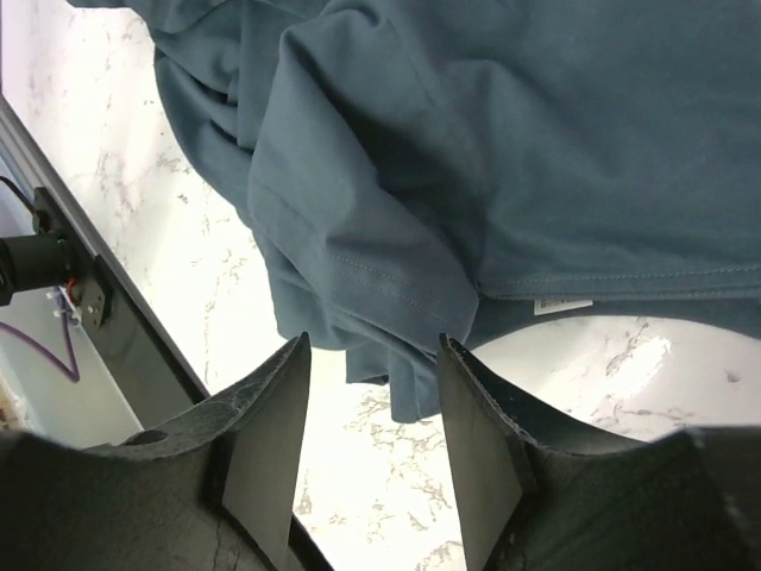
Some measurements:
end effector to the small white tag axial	0.047 m
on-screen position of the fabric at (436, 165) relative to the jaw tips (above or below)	above
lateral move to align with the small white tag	0.076 m right
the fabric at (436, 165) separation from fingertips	0.104 m
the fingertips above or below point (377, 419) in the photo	above
